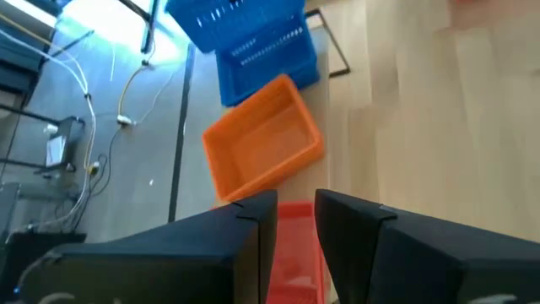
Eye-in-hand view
(1) Roughly how far is pixel 65,179 from pixel 494,17 in the actual scene? Use meters. No need to be exact. Just the number.
Solution: 4.0
(2) Tell me if pixel 86,126 is nearer to the camera than 2 m.
Solution: No
(3) Depth of pixel 96,126 from the viewer? Use meters. No need to be exact. Just the number.
Solution: 3.2
